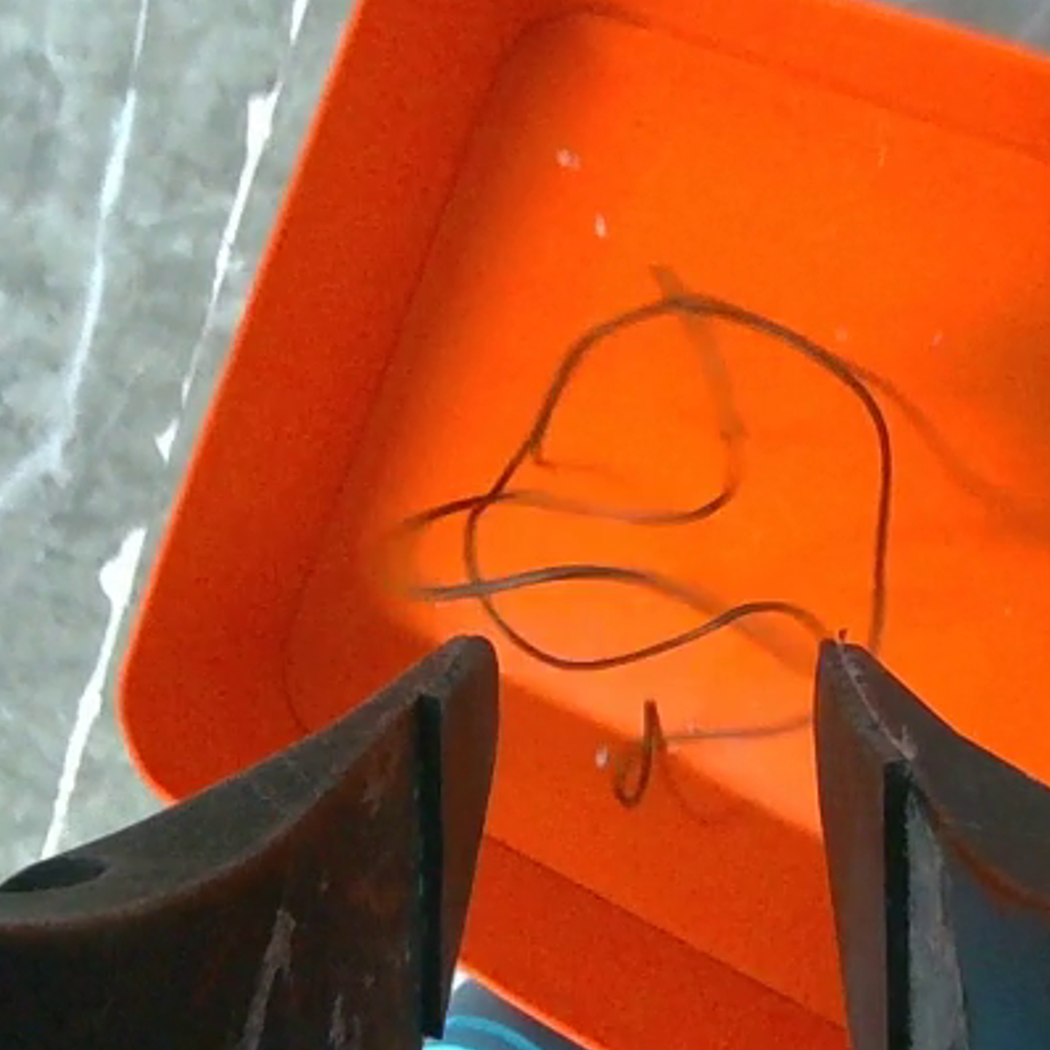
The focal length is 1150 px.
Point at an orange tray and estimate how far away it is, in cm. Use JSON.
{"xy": [634, 122], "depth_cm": 25.3}
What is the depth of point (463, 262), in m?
0.26
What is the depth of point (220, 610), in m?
0.24
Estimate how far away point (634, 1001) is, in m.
0.22
